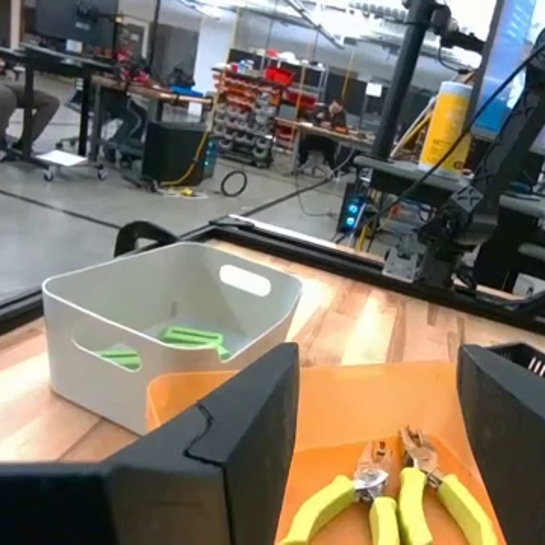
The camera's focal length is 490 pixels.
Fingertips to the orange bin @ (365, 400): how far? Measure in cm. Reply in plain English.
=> 29.2 cm in a straight line.
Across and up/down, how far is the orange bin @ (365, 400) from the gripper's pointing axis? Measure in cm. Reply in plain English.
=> You'd move 1.4 cm right and 17.0 cm down.
